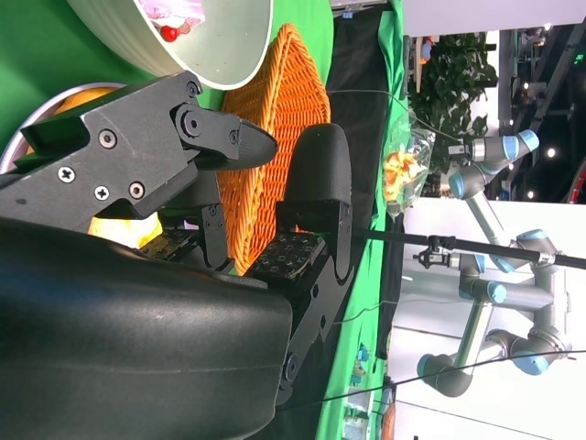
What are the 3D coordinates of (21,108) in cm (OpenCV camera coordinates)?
(-17.2, -6.9, 21.8)

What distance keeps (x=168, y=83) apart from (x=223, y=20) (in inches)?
10.69

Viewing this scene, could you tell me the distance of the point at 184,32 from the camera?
32.1cm

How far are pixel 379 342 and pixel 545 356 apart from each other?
0.772m

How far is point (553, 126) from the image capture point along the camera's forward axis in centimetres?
510.9

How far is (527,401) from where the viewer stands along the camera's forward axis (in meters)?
1.740

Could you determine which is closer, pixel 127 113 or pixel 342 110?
pixel 127 113

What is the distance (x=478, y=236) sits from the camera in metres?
1.925

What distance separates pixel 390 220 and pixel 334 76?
0.502 metres

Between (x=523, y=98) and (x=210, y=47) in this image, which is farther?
(x=523, y=98)

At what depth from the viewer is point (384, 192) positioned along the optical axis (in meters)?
1.084

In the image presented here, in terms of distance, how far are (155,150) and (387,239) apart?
857mm

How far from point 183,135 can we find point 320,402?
2.816 feet

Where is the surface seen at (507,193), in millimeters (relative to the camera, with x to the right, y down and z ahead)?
(3184, -388, 5371)

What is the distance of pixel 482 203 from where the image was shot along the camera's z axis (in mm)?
1603

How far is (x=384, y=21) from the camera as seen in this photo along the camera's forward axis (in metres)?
1.145

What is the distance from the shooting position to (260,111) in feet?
1.156

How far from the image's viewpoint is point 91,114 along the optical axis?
8.8 cm

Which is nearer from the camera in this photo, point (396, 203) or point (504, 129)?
point (396, 203)

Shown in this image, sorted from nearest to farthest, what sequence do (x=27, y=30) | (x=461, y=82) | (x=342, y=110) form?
(x=27, y=30) → (x=342, y=110) → (x=461, y=82)

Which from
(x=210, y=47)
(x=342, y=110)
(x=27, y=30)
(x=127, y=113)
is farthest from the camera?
(x=342, y=110)

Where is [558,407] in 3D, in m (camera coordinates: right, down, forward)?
(1.253, 0.908, 1.700)

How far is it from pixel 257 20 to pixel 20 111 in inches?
8.27
